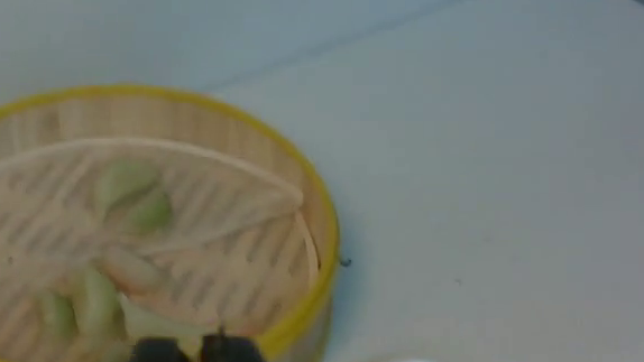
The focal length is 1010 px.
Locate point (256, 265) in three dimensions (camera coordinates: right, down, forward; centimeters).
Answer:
(-3.9, 5.0, 60.7)

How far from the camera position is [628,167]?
785mm

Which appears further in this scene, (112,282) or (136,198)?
(136,198)

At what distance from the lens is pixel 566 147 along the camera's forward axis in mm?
796

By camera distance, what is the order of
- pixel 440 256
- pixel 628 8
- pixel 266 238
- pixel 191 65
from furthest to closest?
pixel 628 8 > pixel 191 65 > pixel 440 256 > pixel 266 238

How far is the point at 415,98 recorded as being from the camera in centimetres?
82.5

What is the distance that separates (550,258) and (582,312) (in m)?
0.048

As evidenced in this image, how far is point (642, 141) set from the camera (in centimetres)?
81.2

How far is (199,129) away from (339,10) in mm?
223

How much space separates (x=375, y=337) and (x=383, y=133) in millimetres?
208

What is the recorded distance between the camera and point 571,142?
800 mm

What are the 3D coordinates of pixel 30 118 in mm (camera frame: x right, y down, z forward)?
(-194, -42, 657)

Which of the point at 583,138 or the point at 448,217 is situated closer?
the point at 448,217

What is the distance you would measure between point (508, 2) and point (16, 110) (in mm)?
498

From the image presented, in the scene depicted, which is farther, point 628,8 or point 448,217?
point 628,8

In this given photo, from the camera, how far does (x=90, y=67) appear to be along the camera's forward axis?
0.709m

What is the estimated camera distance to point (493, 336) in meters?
0.635

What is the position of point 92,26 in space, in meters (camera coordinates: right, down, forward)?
(-0.158, -0.108, 0.688)

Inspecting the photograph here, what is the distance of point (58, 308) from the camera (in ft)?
1.817

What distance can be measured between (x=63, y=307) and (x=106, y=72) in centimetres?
22.5

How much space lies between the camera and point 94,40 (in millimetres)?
696

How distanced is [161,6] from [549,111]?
321 mm

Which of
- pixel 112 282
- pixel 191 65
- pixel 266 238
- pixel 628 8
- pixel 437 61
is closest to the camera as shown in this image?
pixel 112 282
